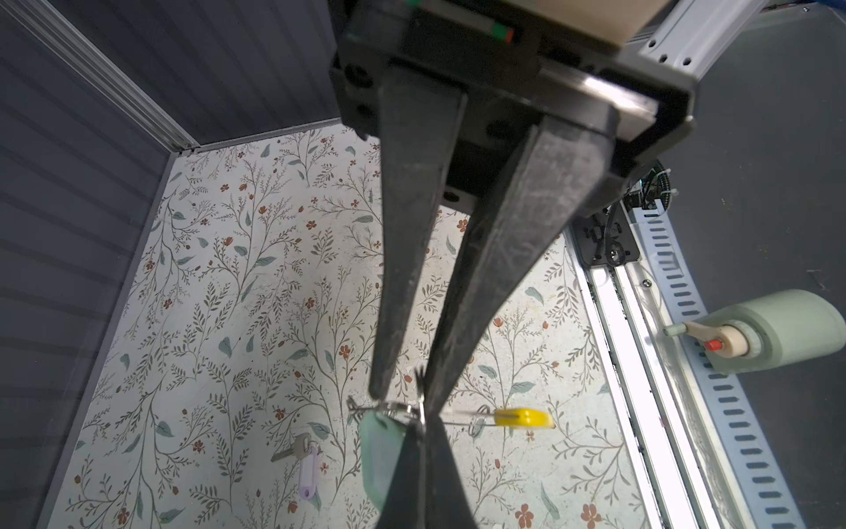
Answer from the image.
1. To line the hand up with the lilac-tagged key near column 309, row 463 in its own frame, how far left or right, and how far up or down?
left: 13.2 cm and down: 26.9 cm
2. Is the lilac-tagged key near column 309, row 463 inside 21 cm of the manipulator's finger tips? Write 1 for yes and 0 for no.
0
